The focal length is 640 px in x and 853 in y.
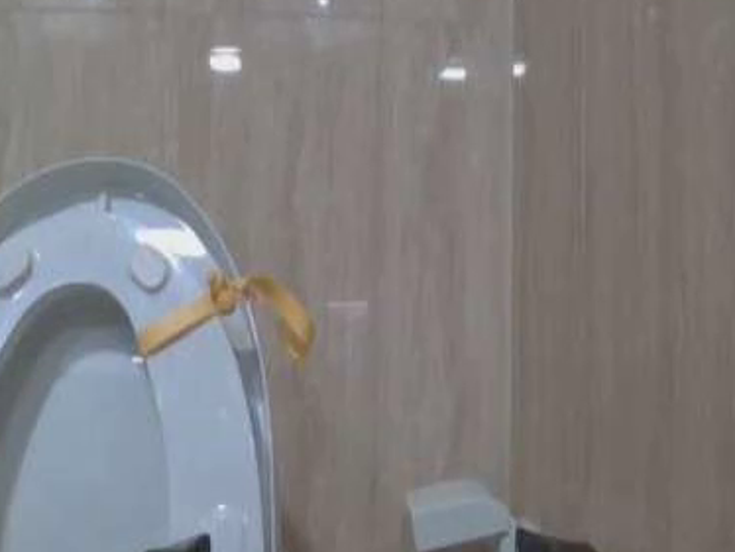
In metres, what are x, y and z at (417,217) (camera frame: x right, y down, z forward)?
(0.065, -0.058, 0.865)

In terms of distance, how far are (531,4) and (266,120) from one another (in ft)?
1.174

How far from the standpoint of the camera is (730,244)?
1.266ft

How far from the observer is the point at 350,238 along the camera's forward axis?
859 mm

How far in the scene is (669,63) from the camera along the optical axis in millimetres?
471

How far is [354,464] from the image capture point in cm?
81.4

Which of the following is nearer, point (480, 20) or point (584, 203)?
point (584, 203)

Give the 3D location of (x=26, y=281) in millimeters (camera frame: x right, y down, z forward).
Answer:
(-318, 4, 577)

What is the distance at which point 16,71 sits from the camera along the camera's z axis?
859 mm

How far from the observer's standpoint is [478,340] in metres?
0.840

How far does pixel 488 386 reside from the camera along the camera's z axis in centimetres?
83.0

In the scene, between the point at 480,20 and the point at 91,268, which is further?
the point at 480,20

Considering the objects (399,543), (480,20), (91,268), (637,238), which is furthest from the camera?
(480,20)

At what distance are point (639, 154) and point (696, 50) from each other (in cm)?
8.4

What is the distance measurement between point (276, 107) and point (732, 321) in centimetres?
63.3

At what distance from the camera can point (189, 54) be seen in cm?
87.8

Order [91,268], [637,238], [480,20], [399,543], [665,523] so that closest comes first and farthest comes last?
[665,523] < [637,238] < [91,268] < [399,543] < [480,20]

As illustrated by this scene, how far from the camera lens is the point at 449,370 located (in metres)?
0.834

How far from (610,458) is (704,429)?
0.466 feet

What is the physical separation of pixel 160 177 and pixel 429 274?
370mm

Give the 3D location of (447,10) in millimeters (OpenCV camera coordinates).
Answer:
(106, -271, 905)

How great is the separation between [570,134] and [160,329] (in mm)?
427

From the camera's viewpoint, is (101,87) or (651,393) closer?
(651,393)
